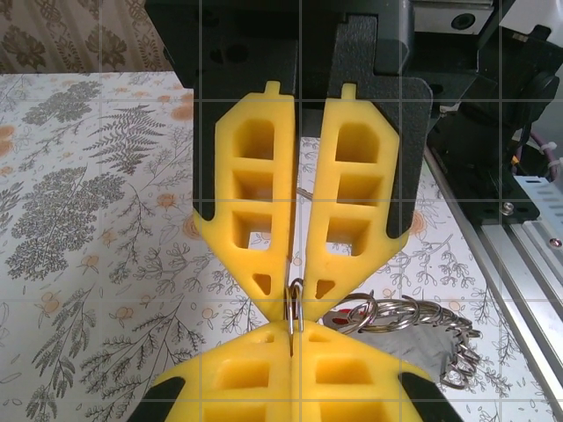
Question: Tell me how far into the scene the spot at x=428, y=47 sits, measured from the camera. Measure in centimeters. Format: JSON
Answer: {"answer_cm": 11.2}

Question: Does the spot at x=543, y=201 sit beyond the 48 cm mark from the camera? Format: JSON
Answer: {"answer": false}

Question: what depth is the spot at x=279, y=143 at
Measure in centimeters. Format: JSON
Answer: {"answer_cm": 8.9}

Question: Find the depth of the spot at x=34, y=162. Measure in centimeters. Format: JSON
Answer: {"answer_cm": 40.8}

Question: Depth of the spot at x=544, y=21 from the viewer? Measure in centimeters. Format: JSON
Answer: {"answer_cm": 27.5}

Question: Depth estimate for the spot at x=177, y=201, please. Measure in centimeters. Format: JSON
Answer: {"answer_cm": 36.4}

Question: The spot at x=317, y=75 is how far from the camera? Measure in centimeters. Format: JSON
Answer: {"answer_cm": 10.7}

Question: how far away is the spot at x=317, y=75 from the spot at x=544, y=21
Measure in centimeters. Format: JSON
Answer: {"answer_cm": 28.4}

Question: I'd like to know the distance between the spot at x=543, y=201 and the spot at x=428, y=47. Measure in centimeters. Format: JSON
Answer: {"answer_cm": 34.7}

